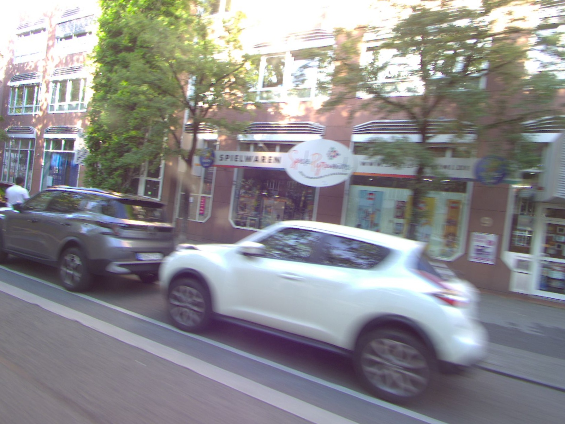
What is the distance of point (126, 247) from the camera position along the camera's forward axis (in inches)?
214

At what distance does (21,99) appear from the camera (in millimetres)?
24986

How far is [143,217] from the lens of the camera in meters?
5.78

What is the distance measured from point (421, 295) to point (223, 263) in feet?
7.38

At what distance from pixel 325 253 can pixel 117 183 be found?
14.4 m

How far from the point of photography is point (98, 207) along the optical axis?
556 centimetres

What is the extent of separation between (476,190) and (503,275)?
100 inches

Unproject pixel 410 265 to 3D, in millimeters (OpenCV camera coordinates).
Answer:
(1283, 517, 3569)

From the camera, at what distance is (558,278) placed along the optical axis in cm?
1017

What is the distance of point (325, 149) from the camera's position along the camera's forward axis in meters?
11.8

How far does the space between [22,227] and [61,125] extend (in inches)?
720

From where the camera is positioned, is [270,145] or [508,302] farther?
[270,145]

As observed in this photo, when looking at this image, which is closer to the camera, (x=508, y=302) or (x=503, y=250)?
(x=508, y=302)

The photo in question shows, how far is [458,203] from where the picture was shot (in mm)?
11475

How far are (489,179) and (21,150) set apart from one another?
27.1m

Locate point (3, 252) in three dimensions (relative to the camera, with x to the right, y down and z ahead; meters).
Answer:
(-5.39, 0.74, 6.44)

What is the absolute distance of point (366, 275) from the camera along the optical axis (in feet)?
11.9

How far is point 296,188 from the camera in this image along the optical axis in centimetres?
1938

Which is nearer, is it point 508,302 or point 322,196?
point 508,302

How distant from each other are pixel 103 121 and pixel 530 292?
17509mm

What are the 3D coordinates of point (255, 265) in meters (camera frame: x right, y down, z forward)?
(-0.32, 0.61, 4.10)

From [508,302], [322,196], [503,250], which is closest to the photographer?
[508,302]

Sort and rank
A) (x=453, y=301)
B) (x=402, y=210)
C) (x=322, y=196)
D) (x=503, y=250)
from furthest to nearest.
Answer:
(x=322, y=196) → (x=402, y=210) → (x=503, y=250) → (x=453, y=301)
